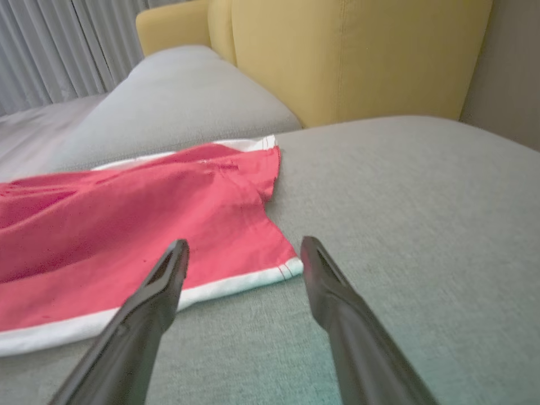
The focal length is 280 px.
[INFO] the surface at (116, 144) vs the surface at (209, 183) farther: the surface at (116, 144)
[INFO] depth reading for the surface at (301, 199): 9.9 inches
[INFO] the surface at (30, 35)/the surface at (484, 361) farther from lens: the surface at (30, 35)
